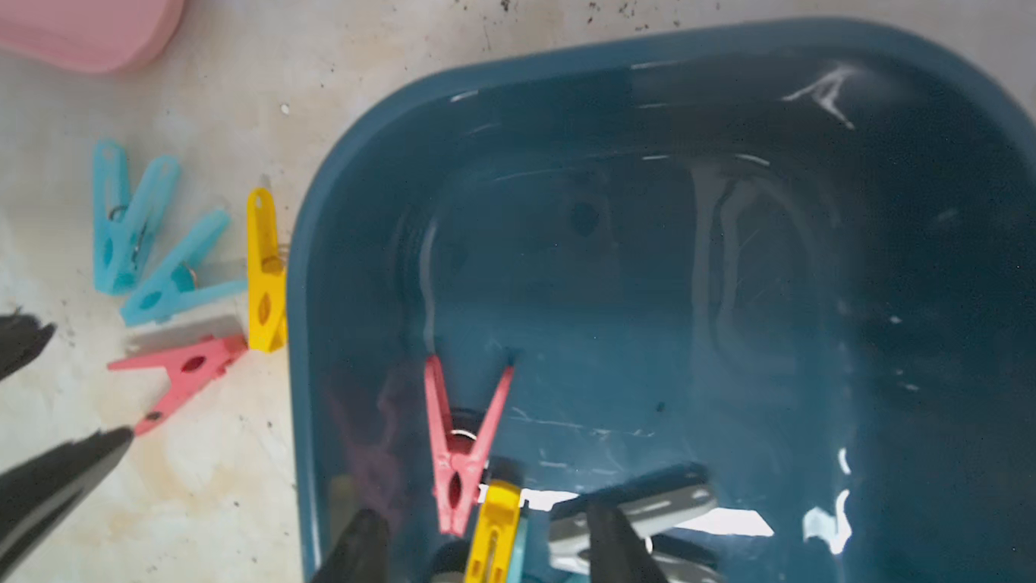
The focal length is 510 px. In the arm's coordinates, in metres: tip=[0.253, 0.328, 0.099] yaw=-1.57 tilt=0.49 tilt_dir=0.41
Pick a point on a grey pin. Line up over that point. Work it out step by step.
Grey pin: pixel (669, 508)
Spot straight below the gripper: (546, 366)
Offset right in the picture: about 0.042 m
Offset up in the picture: about -0.040 m
Picture right, in the arm's axes = (cos(yaw), sin(yaw)) = (cos(-1.57), sin(-1.57)) = (0.001, -1.000)
Picture up, in the arm's axes = (-sin(yaw), cos(yaw)) = (1.000, 0.001)
Move = offset right * picture right + offset up * picture up = 0.042 * (0.001, -1.000) + (-0.040) * (1.000, 0.001) = (-0.040, -0.042) m
New position = tip + move = (0.253, 0.328) + (-0.040, -0.042) = (0.213, 0.286) m
Distance to move = sqrt((-0.040)^2 + (-0.042)^2) = 0.058 m
Lined up already (within 0.02 m)? 0.058 >= 0.02, so no
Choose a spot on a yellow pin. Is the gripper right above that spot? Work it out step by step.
Yellow pin: pixel (486, 572)
Spot straight below the gripper: (546, 366)
Offset right in the picture: about -0.018 m
Offset up in the picture: about -0.064 m
Picture right, in the arm's axes = (cos(yaw), sin(yaw)) = (cos(-1.57), sin(-1.57)) = (0.001, -1.000)
Picture up, in the arm's axes = (-sin(yaw), cos(yaw)) = (1.000, 0.001)
Move = offset right * picture right + offset up * picture up = -0.018 * (0.001, -1.000) + (-0.064) * (1.000, 0.001) = (-0.064, 0.018) m
New position = tip + move = (0.253, 0.328) + (-0.064, 0.018) = (0.189, 0.346) m
Distance to move = sqrt((-0.064)^2 + 0.018^2) = 0.066 m
Lined up (within 0.02 m)? 0.066 >= 0.02, so no
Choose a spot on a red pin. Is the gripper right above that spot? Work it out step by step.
Red pin: pixel (463, 445)
Spot straight below the gripper: (546, 366)
Offset right in the picture: about -0.028 m
Offset up in the picture: about -0.028 m
Picture right, in the arm's axes = (cos(yaw), sin(yaw)) = (cos(-1.57), sin(-1.57)) = (0.001, -1.000)
Picture up, in the arm's axes = (-sin(yaw), cos(yaw)) = (1.000, 0.001)
Move = offset right * picture right + offset up * picture up = -0.028 * (0.001, -1.000) + (-0.028) * (1.000, 0.001) = (-0.028, 0.028) m
New position = tip + move = (0.253, 0.328) + (-0.028, 0.028) = (0.225, 0.356) m
Distance to move = sqrt((-0.028)^2 + 0.028^2) = 0.040 m
Lined up (within 0.02 m)? 0.040 >= 0.02, so no
